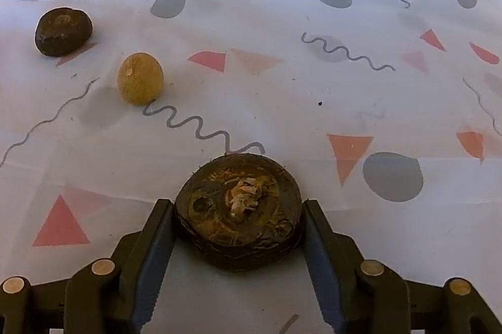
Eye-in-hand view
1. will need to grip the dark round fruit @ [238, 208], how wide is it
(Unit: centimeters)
4.3
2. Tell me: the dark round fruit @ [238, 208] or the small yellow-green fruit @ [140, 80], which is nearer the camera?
dark round fruit
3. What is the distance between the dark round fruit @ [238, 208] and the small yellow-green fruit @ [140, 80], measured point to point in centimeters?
8.9
